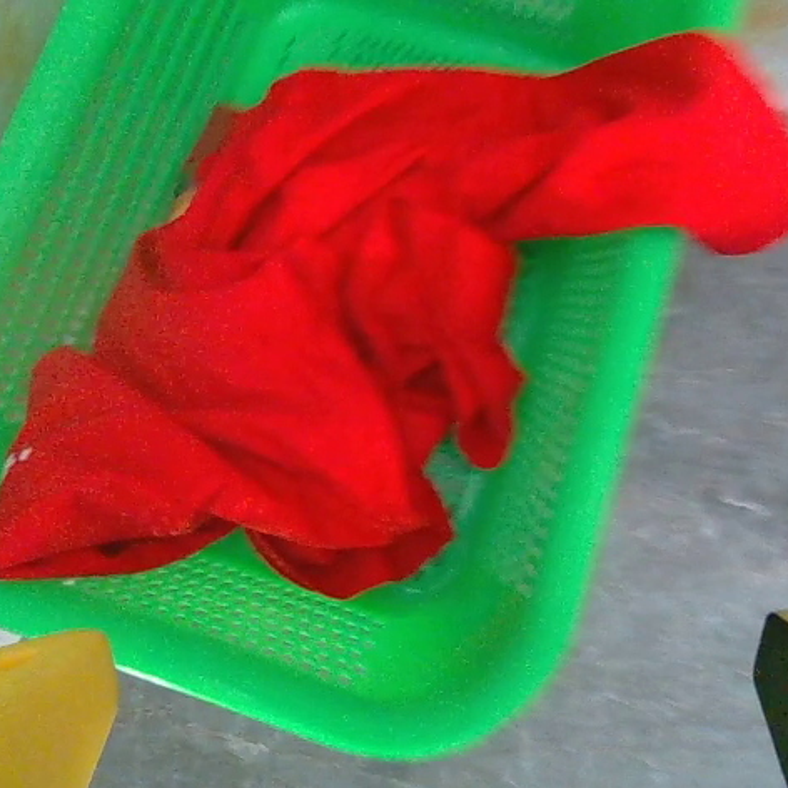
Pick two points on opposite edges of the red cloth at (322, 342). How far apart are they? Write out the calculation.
True size ≈ 31.8 cm
Endpoints: (61, 575), (663, 40)
Size in pixels = sqrt((663 - 61)^2 + (575 - 40)^2) = 805 px
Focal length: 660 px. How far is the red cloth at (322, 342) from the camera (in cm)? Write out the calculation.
Depth = focal length * true size / size in pixels = 660 * 31.8 / 805 = 26.1 cm
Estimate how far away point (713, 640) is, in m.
0.315
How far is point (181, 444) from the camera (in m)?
0.249
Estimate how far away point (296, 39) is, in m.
0.361
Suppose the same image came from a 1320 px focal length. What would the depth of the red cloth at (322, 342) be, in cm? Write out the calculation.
Depth = focal length * true size / size in pixels = 1320 * 31.8 / 805 = 52.1 cm
